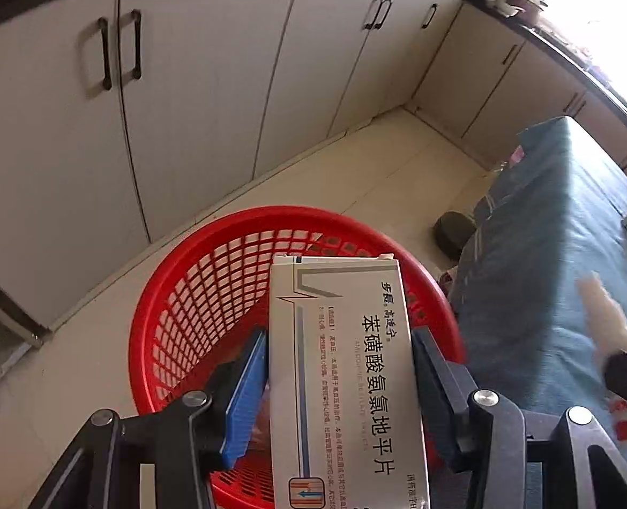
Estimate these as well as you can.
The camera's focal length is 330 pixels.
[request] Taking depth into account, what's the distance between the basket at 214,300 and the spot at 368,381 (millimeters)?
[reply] 181 millimeters.
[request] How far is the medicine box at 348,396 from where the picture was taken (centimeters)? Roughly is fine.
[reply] 10 centimeters.
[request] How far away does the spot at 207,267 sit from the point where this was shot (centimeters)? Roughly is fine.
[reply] 22 centimeters.
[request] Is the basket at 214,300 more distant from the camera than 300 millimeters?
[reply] No.
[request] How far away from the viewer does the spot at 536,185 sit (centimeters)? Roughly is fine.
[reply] 35 centimeters.
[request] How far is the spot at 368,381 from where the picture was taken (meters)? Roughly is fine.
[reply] 0.10 meters.
